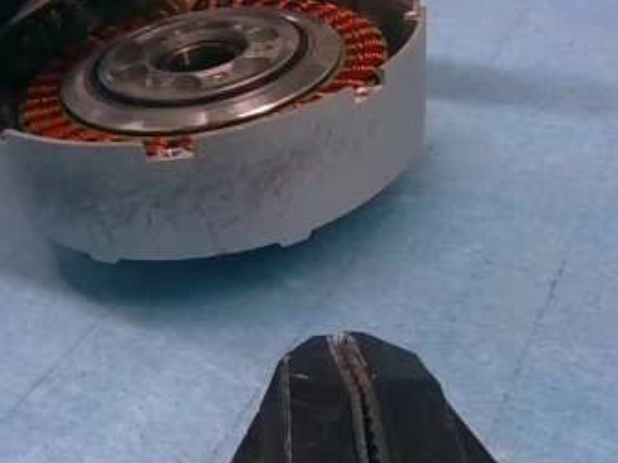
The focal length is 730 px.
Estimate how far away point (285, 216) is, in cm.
13.2
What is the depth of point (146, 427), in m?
0.127
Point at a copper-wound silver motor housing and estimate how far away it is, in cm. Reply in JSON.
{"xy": [257, 183], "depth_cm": 12.7}
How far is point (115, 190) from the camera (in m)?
0.128
